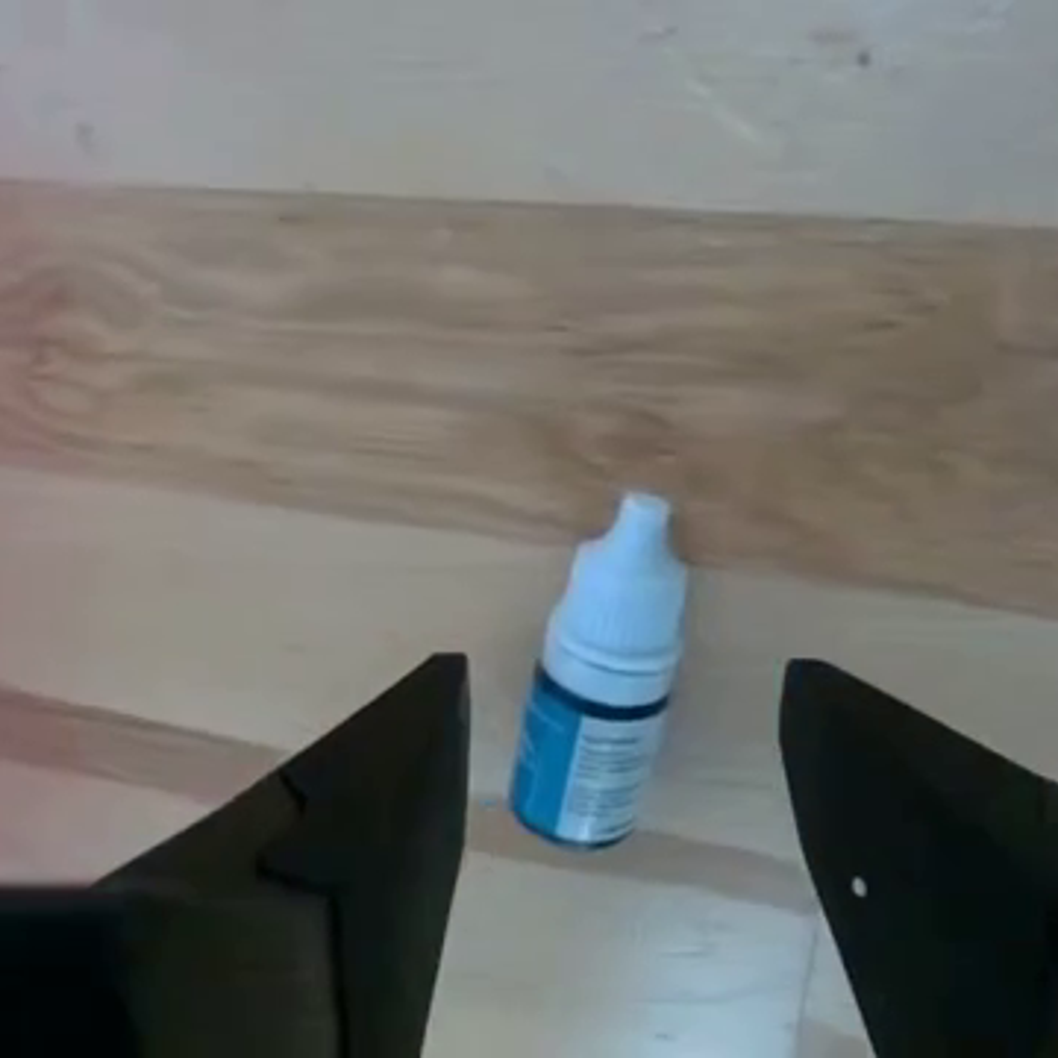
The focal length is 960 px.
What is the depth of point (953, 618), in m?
0.124
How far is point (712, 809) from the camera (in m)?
0.143
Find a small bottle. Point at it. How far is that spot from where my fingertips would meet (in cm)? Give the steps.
Where the fingertips would meet: pixel (634, 697), depth ≈ 10.9 cm
Small bottle: pixel (612, 633), depth ≈ 12.2 cm
Ahead = object depth - fingertip depth = 12.2 - 10.9 = 1.3 cm
Right of the fingertips ≈ -0.2 cm
Down from the fingertips ≈ -0.6 cm
Total distance = √(ahead² + right² + down²) = √(1.3² + (-0.2)² + (-0.6)²) = 1.4 cm
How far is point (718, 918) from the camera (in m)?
0.148
